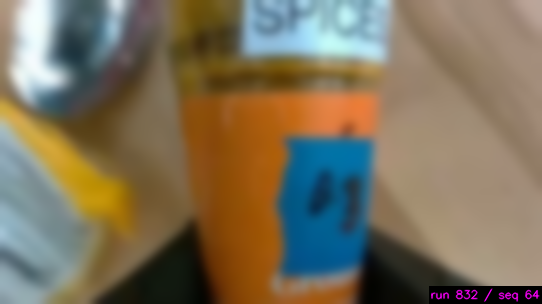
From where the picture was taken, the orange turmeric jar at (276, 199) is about 7.1 cm away.
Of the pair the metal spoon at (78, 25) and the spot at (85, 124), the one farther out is the spot at (85, 124).
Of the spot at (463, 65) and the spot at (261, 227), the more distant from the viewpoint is the spot at (463, 65).
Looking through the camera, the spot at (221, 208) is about 7.4 cm away.
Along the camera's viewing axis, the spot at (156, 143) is 13.3 cm out.
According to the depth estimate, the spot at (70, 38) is 11.2 cm from the camera.
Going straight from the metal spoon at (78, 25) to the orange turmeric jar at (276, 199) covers 8.0 cm.
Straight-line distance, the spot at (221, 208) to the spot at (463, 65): 8.8 cm.
